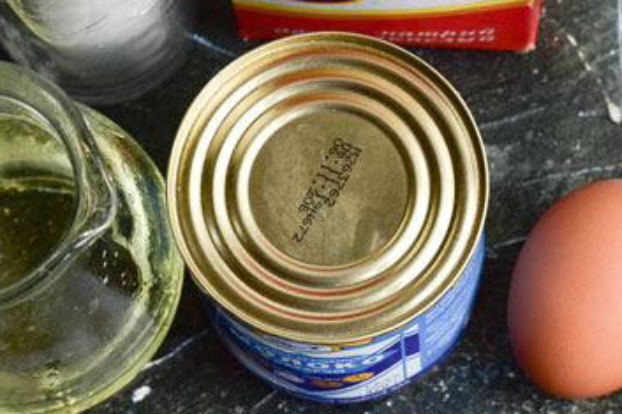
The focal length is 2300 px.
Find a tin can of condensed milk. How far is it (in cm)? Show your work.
Location: (332, 214)
Opposite edges: (303, 37), (360, 397)
Size in pixels = √((360 - 303)² + (397 - 37)²) = 364 px
Actual size ≈ 9.0 cm
Distance = focal length × actual size / size in pixels = 2300 × 9.0 / 364 = 56.9 cm
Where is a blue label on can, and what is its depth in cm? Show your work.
Location: (358, 358)
Opposite edges: (249, 369), (464, 326)
Size in pixels = √((464 - 249)² + (369 - 326)²) = 219 px
Actual size ≈ 5.5 cm
Distance = focal length × actual size / size in pixels = 2300 × 5.5 / 219 = 57.8 cm
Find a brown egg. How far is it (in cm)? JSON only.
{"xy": [603, 288], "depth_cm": 56.8}
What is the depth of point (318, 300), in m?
0.560
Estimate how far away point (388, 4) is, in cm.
61.3
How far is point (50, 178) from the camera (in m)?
0.613
